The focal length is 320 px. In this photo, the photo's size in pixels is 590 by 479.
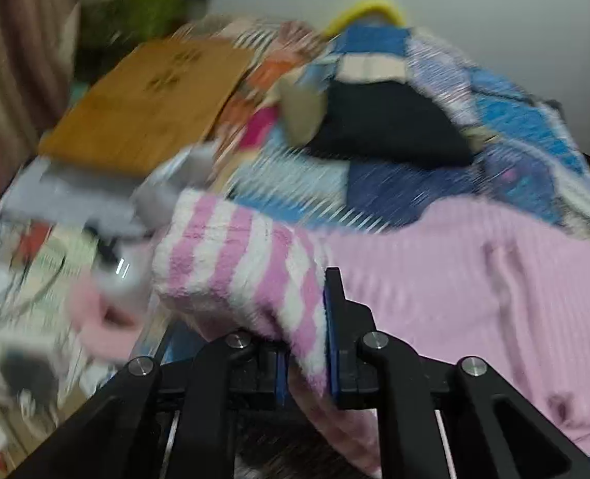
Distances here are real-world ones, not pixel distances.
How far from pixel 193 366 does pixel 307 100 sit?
1.614 ft

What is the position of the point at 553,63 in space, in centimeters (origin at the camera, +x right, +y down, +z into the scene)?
(153.6, -97.7, 118.8)

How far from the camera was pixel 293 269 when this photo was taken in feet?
0.337

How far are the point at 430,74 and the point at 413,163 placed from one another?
39.3cm

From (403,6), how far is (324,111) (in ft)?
4.310

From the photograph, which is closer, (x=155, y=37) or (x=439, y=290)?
(x=439, y=290)

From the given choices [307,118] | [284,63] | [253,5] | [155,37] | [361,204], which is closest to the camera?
[361,204]

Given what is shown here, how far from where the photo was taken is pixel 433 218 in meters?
0.320

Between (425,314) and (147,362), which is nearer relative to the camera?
(147,362)

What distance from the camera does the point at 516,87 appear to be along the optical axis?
68.3 cm

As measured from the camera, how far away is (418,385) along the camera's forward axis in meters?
0.065

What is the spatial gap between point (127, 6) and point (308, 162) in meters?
1.317

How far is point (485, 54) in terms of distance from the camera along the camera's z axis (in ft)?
4.255

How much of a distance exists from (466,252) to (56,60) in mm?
1668

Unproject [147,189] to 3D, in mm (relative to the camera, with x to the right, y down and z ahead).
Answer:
(-207, -65, 410)

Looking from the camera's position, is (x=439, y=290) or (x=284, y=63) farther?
(x=284, y=63)

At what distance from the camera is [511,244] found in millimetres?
283

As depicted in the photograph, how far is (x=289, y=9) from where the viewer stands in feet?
4.352

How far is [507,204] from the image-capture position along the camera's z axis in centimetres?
35.9

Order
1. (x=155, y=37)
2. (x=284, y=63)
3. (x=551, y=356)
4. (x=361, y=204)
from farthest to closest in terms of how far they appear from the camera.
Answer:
1. (x=155, y=37)
2. (x=284, y=63)
3. (x=361, y=204)
4. (x=551, y=356)

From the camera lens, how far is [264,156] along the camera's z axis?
0.434 metres

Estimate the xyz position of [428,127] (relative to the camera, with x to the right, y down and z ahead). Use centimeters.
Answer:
(21.0, -17.2, 44.7)

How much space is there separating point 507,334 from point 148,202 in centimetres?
46.0
